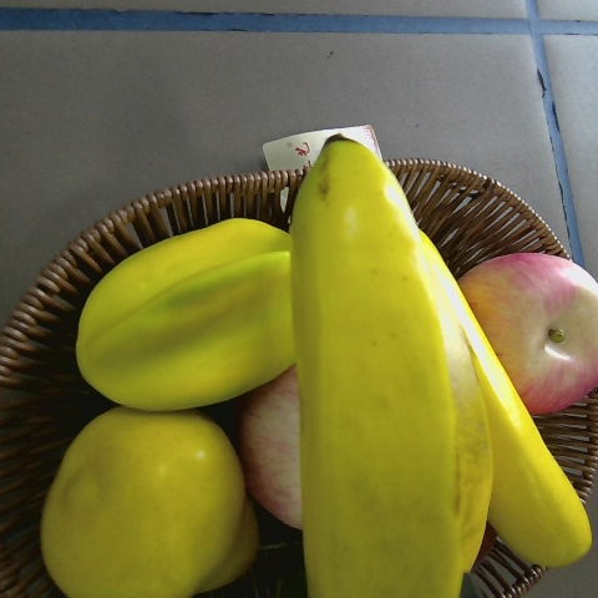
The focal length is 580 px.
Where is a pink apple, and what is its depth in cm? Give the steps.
Position in the image: (541, 310)
Edges: (511, 254), (589, 392)
Size in pixels = √((589 − 511)² + (392 − 254)²) = 159 px
Physical size ≈ 7.5 cm
Distance = focal length × physical size / size in pixels = 580 × 7.5 / 159 = 27.4 cm
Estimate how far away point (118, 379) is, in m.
0.205
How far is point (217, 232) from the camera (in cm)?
23.2
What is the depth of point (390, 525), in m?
0.123
